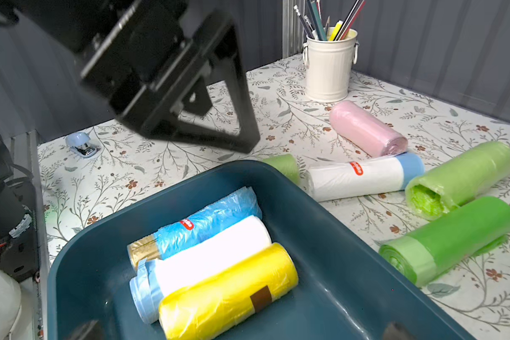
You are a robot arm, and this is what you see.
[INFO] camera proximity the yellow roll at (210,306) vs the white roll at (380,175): the yellow roll
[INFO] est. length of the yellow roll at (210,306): 0.126m
